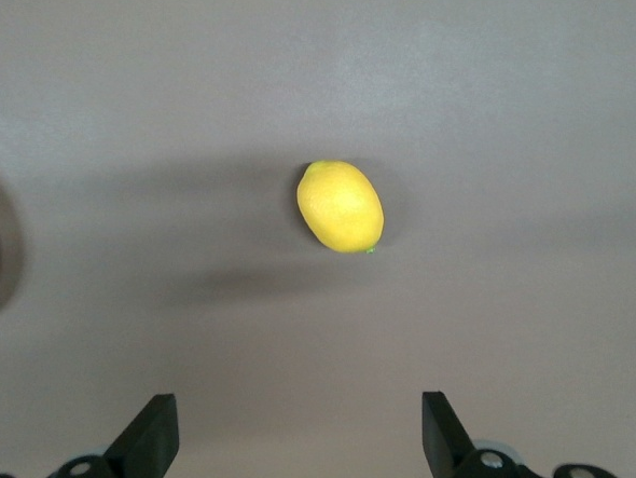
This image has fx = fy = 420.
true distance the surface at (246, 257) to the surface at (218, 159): 9.6 cm.
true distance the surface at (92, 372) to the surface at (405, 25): 45.9 cm.
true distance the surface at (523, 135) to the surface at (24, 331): 52.8 cm.
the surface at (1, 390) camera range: 44.8 cm.
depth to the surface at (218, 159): 38.5 cm.
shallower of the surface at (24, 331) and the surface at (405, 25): The surface at (405, 25).
